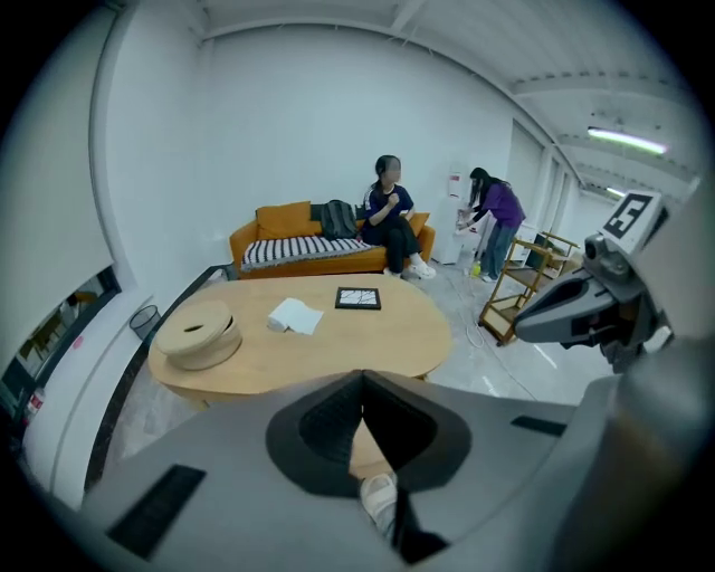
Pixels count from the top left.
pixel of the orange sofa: (312, 268)
